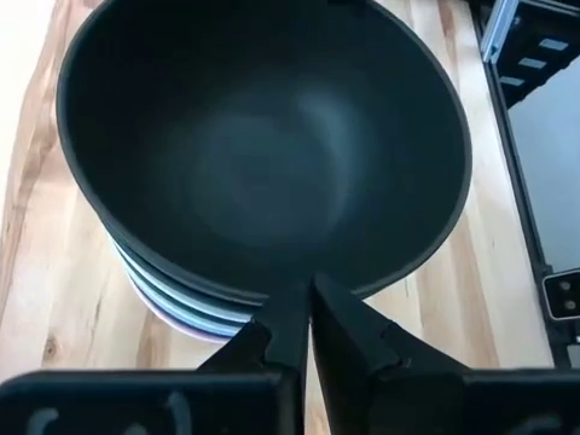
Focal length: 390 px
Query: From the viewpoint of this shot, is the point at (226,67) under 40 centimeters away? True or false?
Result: True
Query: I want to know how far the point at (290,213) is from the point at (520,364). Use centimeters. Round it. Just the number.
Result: 32
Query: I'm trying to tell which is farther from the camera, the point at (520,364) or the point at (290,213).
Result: point at (520,364)
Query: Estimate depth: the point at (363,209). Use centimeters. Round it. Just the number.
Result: 19
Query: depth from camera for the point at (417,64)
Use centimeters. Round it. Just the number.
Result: 18
